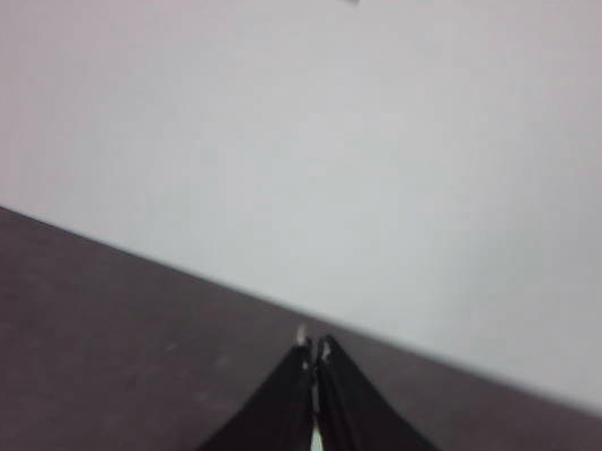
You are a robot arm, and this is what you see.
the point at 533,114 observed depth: 765 mm
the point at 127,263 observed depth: 750 mm
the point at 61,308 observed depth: 603 mm
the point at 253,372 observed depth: 636 mm
